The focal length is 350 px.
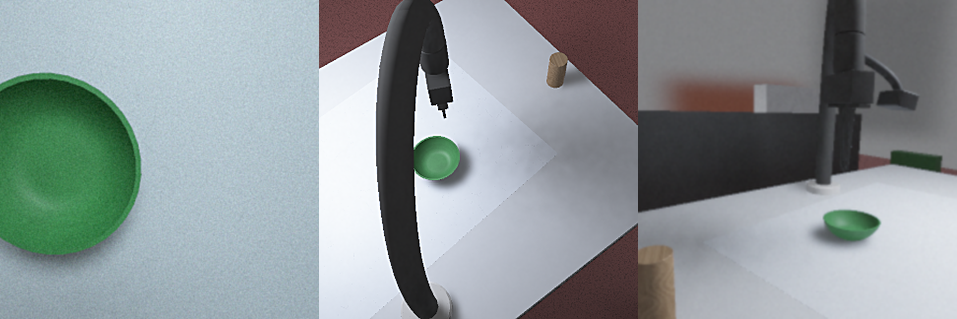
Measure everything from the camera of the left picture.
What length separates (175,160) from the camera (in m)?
0.223

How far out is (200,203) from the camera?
22.7 cm

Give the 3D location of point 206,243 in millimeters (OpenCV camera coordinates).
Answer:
(31, 56, 231)

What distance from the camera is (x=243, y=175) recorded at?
226mm

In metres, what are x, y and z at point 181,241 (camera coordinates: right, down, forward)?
(0.014, 0.054, 0.230)

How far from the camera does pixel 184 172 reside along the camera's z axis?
0.735ft

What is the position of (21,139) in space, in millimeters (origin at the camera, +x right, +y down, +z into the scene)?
(-84, -12, 212)

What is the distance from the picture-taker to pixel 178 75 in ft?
0.707

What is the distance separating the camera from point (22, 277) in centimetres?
22.9

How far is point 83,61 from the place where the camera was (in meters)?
0.212

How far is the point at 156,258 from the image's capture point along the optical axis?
0.759 feet

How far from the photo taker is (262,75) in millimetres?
218
